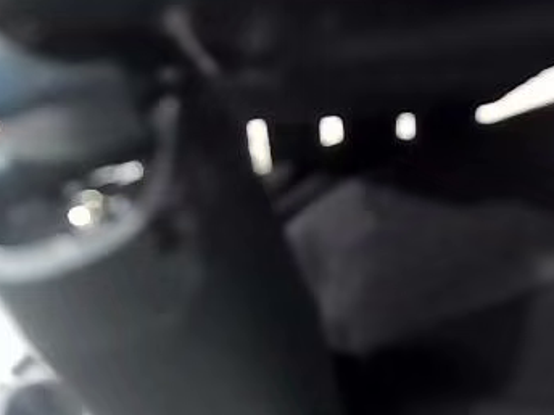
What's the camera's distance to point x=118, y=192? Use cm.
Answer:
6cm
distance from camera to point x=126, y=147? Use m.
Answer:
0.06m
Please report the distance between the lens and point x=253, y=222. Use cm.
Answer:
7cm
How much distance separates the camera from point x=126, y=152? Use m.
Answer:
0.06m
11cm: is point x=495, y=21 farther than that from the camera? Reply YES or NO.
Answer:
NO
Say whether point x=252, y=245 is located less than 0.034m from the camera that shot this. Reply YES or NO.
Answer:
NO
